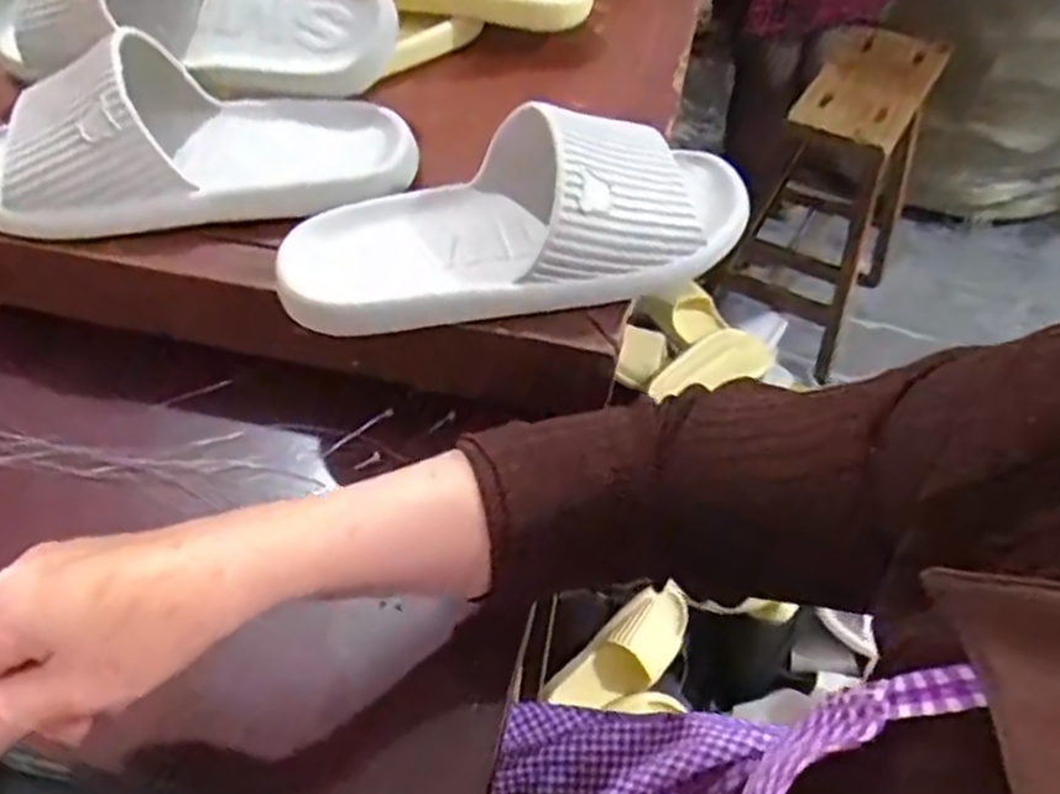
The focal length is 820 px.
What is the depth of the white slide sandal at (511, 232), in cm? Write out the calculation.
Endpoints: (276, 256), (746, 190)
True size ≈ 26.1 cm
Size in pixels = √((746 - 276)² + (256 - 190)²) = 475 px
Depth = focal length · true size / size in pixels = 820 · 26.1 / 475 = 45.1 cm
